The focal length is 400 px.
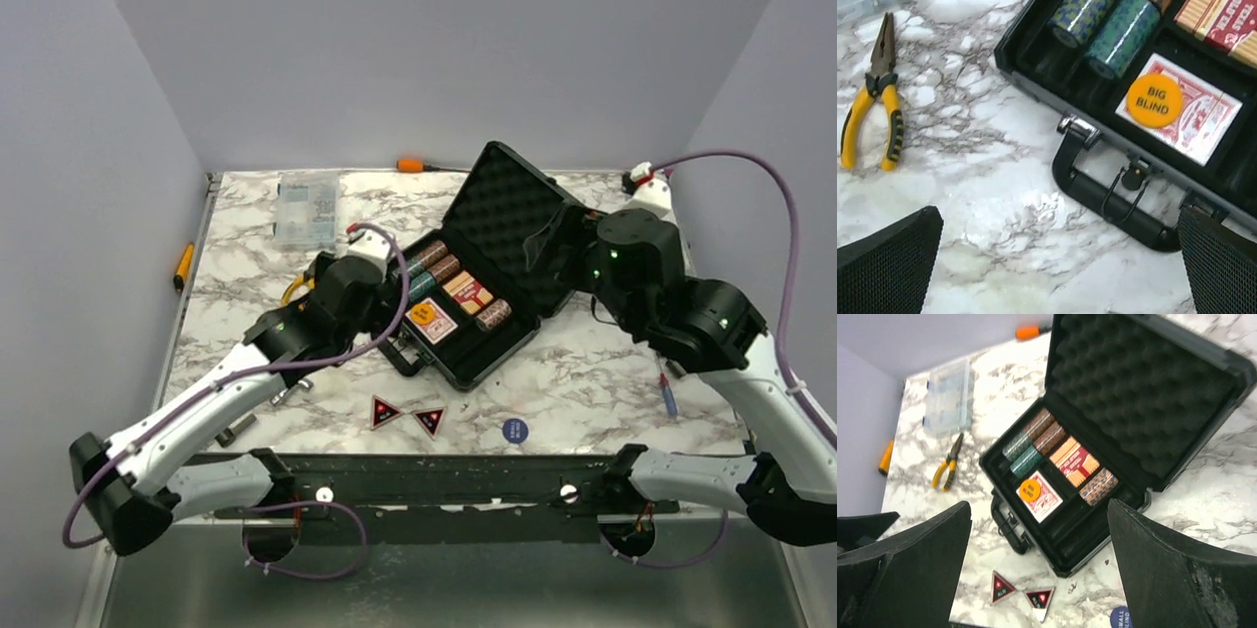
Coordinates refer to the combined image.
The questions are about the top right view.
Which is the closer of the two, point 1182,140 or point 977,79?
point 1182,140

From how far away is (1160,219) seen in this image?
0.35m

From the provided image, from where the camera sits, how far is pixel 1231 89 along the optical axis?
338 millimetres

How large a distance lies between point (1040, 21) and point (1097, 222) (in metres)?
0.19

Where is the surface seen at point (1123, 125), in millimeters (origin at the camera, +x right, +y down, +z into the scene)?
(65, -27, 333)

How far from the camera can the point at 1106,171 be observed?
14.34 inches

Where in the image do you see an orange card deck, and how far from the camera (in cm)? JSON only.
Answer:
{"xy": [1237, 8], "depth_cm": 34.4}

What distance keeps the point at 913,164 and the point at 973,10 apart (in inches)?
6.62

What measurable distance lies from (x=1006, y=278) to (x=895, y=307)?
10.19 inches

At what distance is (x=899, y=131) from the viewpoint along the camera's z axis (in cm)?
38.9

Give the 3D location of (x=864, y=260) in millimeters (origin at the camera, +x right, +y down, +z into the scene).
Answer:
(-45, 25, 100)

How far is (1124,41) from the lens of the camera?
1.101 feet

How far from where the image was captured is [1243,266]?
0.09 m

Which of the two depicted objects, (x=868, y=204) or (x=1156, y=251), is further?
(x=868, y=204)

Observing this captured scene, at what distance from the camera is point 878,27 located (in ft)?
1.40

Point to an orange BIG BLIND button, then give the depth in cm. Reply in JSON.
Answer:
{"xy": [1155, 98], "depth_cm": 34.0}

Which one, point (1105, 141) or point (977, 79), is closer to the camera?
point (1105, 141)

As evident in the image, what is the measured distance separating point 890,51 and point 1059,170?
213 millimetres

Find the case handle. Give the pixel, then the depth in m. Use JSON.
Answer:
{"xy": [1114, 202], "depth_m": 0.340}

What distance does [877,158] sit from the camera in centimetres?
40.3
